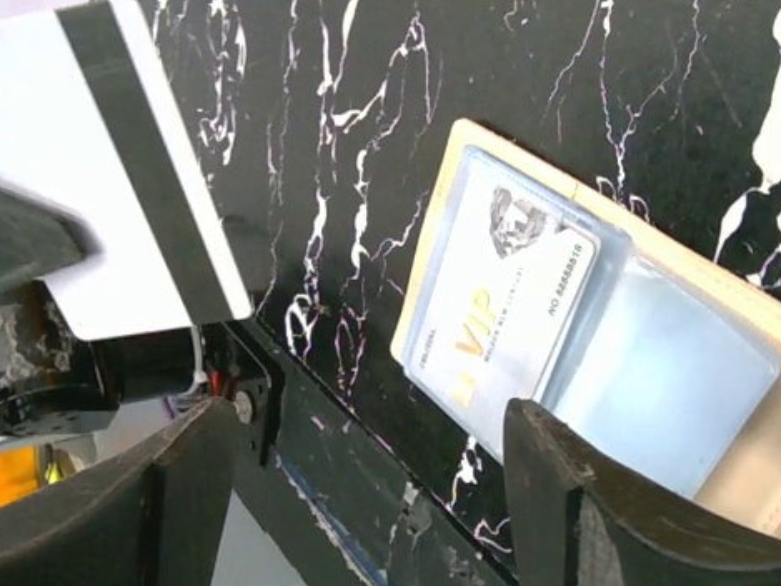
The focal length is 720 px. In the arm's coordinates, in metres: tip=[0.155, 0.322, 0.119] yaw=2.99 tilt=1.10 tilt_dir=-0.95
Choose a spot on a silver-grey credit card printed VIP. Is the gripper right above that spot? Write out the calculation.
Silver-grey credit card printed VIP: pixel (503, 302)
Where the gripper would land: (643, 353)
Gap right in the image ≈ -0.051 m
Gap up in the image ≈ 0.009 m
Image right, in the arm's axes = (cos(yaw), sin(yaw)) = (cos(2.99), sin(2.99)) = (-0.989, 0.151)
Image up, in the arm's axes = (-sin(yaw), cos(yaw)) = (-0.151, -0.989)
Move = gap right × image right + gap up × image up = -0.051 × (-0.989, 0.151) + 0.009 × (-0.151, -0.989) = (0.049, -0.017) m
Goal = tip + move = (0.155, 0.322) + (0.049, -0.017) = (0.204, 0.305) m
Distance to move = √(0.049² + (-0.017)²) = 0.052 m
Lined up (within 0.02 m)? 0.052 ≥ 0.02, so no
